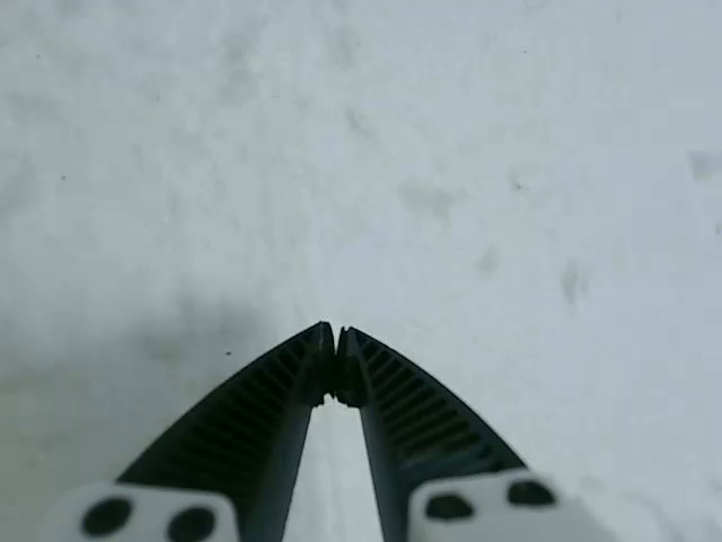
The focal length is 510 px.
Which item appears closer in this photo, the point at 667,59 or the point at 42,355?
the point at 42,355

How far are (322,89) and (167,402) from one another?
9.3 centimetres

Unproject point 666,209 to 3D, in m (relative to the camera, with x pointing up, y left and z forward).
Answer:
(0.019, -0.110, 0.181)

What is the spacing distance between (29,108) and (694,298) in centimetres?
21.0

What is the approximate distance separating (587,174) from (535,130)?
0.078ft

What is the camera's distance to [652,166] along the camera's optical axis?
18.2 cm

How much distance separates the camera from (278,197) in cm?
13.8

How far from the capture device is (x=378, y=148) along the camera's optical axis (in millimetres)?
149

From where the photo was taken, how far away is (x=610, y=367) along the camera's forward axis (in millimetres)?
164

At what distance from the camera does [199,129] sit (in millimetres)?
134

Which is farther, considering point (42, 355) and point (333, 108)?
point (333, 108)

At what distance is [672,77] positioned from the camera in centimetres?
19.2

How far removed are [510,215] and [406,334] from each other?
5.2 centimetres

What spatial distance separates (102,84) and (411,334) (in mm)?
103

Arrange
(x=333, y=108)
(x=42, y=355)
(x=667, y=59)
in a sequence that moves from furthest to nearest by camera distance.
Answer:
(x=667, y=59), (x=333, y=108), (x=42, y=355)

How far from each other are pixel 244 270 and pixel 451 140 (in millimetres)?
75

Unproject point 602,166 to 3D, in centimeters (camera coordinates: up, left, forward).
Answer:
(3.3, -8.5, 17.5)

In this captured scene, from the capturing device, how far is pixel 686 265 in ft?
0.591

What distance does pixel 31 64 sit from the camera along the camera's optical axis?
0.406ft

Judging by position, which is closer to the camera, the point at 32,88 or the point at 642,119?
the point at 32,88

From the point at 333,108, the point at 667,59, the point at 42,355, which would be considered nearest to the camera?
the point at 42,355

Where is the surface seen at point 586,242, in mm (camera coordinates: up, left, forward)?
(7, -76, 168)

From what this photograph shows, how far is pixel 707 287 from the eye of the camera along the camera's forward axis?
0.597ft
